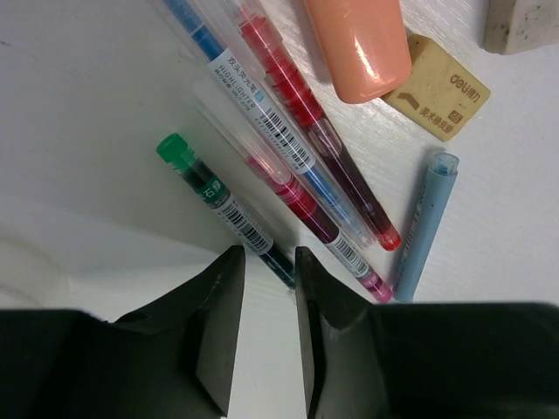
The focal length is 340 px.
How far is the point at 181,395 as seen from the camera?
6.6 cm

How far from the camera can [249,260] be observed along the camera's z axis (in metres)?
0.151

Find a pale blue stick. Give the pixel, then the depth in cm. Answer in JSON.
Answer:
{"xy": [423, 227], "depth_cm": 14.9}

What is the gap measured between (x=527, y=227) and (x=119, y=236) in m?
0.192

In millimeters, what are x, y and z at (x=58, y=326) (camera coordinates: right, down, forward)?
(-23, 11, 34)

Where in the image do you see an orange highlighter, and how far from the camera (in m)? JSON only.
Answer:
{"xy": [359, 43], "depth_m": 0.093}

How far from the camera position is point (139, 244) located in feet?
0.446

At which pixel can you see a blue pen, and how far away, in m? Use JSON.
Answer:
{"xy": [253, 96], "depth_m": 0.108}

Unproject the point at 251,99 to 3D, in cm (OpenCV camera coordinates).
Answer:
(-1.0, -3.7, 10.8)

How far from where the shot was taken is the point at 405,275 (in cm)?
16.8

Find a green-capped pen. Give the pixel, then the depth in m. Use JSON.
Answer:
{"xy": [223, 206], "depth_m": 0.125}

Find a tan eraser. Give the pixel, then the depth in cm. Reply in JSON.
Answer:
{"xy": [436, 87], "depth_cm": 10.8}

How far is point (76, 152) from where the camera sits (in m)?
0.110

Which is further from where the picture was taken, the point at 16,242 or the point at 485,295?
the point at 485,295

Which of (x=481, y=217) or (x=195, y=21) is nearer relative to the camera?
(x=195, y=21)

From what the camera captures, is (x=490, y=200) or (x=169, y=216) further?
(x=490, y=200)

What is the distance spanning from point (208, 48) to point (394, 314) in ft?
0.299

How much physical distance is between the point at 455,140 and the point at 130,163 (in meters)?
0.122

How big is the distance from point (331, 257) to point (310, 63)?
0.086m

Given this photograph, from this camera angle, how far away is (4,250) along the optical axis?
0.416 ft

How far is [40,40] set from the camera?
0.091 m

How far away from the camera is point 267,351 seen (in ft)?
0.636

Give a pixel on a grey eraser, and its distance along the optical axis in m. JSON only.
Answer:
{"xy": [525, 22], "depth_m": 0.101}
